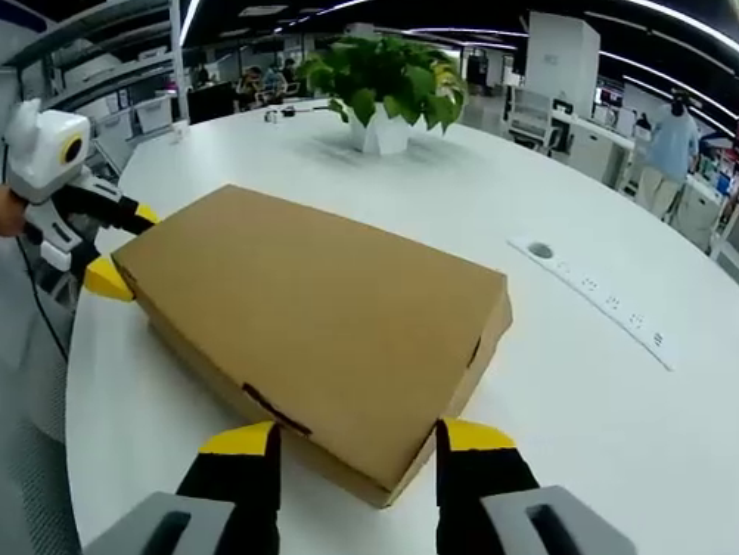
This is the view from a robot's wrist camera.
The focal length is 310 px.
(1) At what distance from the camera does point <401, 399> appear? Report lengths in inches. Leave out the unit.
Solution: 4.8
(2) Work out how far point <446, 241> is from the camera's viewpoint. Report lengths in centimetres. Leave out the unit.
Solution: 39.5
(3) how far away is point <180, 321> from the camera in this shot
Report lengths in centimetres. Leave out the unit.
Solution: 15.4
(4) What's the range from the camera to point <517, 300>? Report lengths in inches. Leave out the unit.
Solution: 12.2
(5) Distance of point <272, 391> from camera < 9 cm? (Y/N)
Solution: N
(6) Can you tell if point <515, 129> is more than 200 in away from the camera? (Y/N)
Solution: N
